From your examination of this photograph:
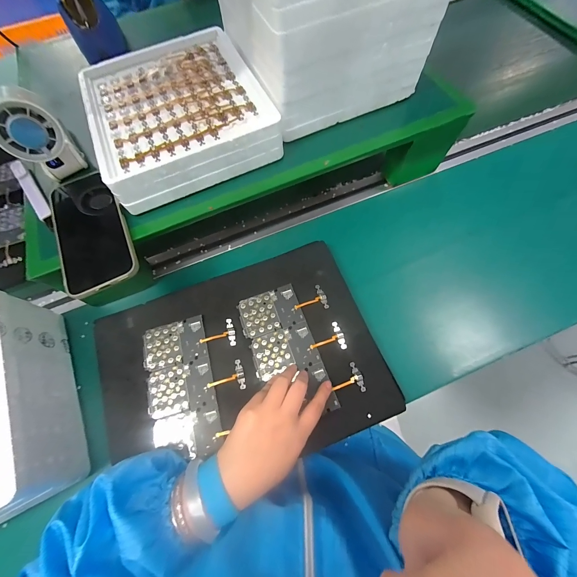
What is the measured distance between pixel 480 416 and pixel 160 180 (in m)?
2.260

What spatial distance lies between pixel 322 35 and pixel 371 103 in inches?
4.83

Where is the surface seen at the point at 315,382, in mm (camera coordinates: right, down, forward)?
(33, 115, 328)

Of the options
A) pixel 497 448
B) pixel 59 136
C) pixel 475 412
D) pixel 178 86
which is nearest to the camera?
pixel 497 448

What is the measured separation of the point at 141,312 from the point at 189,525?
250 millimetres

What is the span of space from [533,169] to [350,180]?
380mm

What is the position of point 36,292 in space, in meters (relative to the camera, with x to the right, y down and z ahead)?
(-0.394, 0.007, 0.420)

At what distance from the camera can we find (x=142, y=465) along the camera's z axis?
0.259 m

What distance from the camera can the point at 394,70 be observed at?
0.328 metres

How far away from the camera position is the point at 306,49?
0.873 ft

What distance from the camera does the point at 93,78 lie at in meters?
0.345

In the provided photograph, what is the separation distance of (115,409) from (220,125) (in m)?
0.358

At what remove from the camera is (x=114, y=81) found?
0.348 meters

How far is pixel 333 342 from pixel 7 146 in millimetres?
418

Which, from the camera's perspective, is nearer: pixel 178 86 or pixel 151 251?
pixel 178 86

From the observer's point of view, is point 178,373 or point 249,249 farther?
point 249,249

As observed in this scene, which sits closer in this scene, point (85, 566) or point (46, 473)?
point (85, 566)

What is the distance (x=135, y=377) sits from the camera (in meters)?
0.334

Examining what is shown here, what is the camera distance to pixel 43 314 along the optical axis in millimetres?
358

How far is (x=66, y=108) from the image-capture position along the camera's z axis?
0.427m

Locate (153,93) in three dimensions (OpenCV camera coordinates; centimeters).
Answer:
(-16.8, -24.2, 33.5)

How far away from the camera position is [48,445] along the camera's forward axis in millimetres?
276

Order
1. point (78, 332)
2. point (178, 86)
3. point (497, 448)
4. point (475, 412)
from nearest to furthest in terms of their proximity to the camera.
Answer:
point (497, 448)
point (178, 86)
point (78, 332)
point (475, 412)
